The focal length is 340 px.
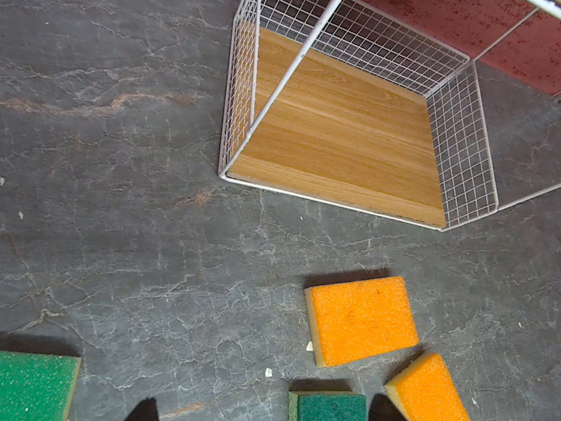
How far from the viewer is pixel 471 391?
392 mm

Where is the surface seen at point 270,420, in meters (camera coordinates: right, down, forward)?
(-0.009, 0.168, 0.284)

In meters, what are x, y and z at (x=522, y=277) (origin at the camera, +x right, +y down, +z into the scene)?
(0.347, 0.091, 0.504)

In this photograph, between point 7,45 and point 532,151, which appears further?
point 532,151

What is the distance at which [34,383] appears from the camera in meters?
0.207

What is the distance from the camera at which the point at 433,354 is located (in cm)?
36.4

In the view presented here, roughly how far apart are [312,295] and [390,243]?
0.140 metres

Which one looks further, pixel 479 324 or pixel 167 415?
pixel 479 324

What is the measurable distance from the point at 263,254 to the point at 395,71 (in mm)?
331

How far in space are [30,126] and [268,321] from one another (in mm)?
257

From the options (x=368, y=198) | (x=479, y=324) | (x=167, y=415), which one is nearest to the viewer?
(x=167, y=415)

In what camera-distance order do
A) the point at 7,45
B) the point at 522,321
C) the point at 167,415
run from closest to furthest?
the point at 167,415 → the point at 7,45 → the point at 522,321

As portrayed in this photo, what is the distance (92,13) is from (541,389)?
664 millimetres

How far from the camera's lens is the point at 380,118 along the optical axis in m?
0.455

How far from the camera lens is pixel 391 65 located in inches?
19.52

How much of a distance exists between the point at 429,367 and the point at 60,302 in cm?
34.5

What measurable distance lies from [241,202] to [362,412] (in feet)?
0.697

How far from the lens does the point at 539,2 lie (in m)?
0.175

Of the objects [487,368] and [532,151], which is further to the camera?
[532,151]

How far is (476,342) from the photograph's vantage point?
42.0 cm

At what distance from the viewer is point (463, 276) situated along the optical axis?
1.469 ft

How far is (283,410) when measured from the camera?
29.1 centimetres

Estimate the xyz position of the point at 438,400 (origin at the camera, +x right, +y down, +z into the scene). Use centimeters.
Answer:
(15.8, 17.9, 34.4)
